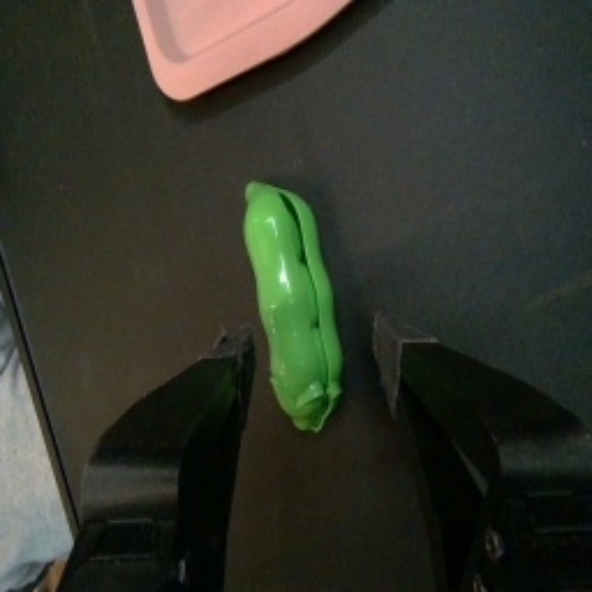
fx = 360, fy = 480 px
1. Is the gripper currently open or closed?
The gripper is open.
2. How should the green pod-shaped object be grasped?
Gently, across its middle.
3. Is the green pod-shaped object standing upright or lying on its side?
The green pod-shaped object is lying on its side.
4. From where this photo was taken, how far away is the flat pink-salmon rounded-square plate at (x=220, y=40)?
0.163 m
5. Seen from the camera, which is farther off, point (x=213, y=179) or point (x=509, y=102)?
point (x=213, y=179)
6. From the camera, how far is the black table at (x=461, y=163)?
0.142 m
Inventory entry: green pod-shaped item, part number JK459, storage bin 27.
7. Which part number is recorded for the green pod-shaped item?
The recorded part number is JK459.
